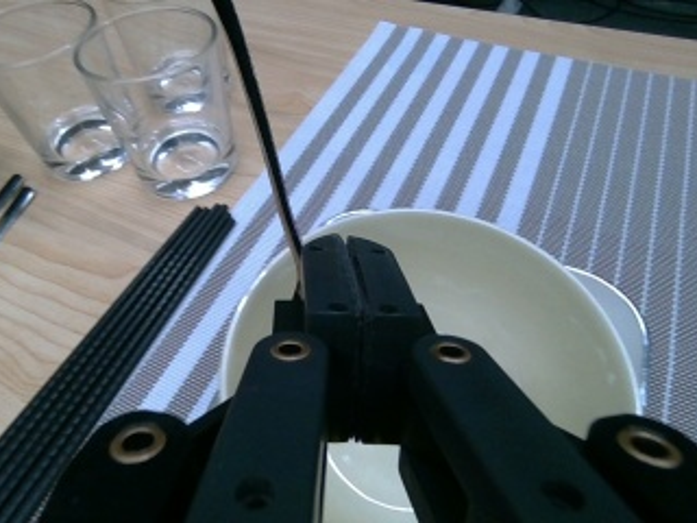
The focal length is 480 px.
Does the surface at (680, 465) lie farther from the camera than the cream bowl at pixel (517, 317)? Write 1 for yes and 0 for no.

0

